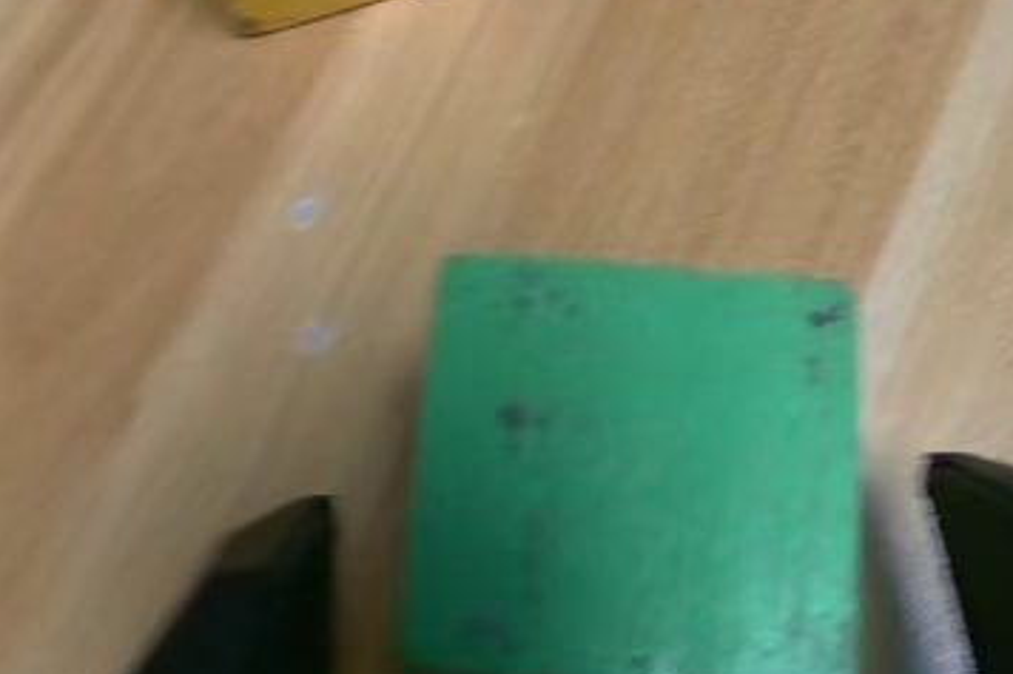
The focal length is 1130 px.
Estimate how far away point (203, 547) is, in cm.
14.2
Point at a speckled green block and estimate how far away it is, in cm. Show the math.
Location: (638, 504)
Opposite edges: (420, 463), (857, 494)
Span in the image = √((857 - 420)² + (494 - 463)²) = 438 px
Actual span ≈ 4.0 cm
Depth = focal length × actual span / span in the image = 1130 × 4.0 / 438 = 10.3 cm
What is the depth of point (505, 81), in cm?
15.9
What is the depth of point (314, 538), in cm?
10.8
